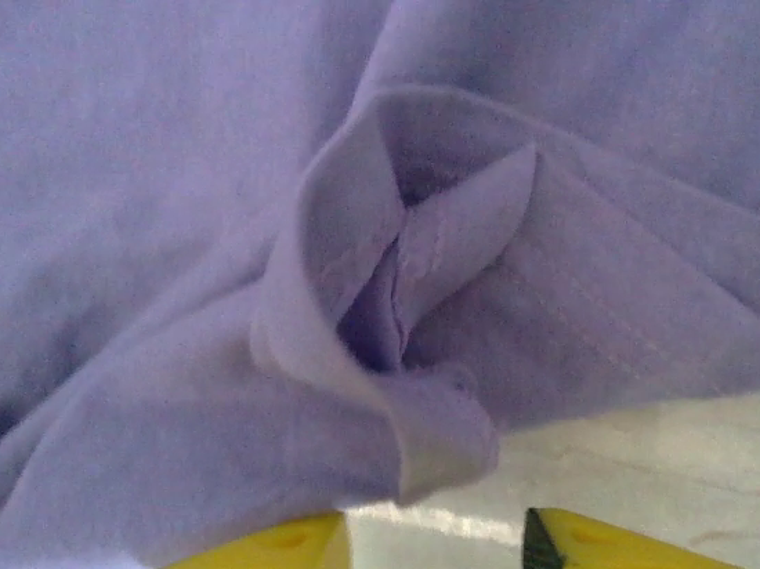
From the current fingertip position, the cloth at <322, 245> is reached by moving 2.0 cm to the left, 4.5 cm up and 2.1 cm forward.
